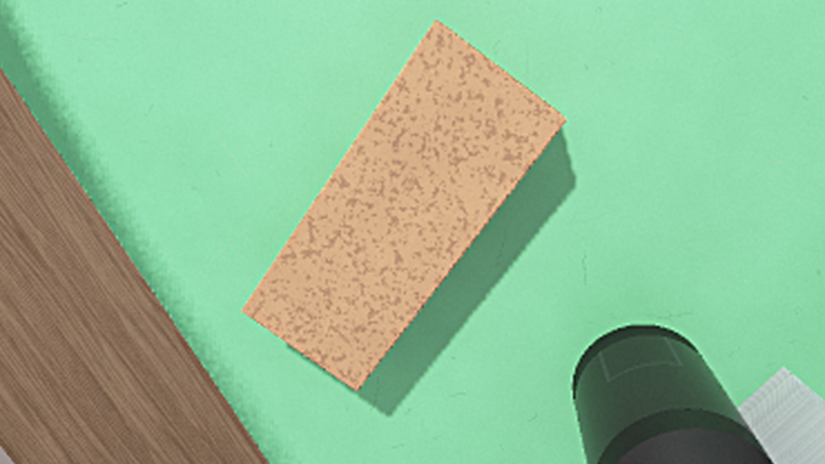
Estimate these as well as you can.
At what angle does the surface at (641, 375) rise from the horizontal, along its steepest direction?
90°.
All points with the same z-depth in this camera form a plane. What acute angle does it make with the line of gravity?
75°.
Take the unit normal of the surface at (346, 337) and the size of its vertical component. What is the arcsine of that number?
90°.
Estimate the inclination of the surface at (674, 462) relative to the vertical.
33°.
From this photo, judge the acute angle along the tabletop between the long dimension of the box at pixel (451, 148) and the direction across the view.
55°.
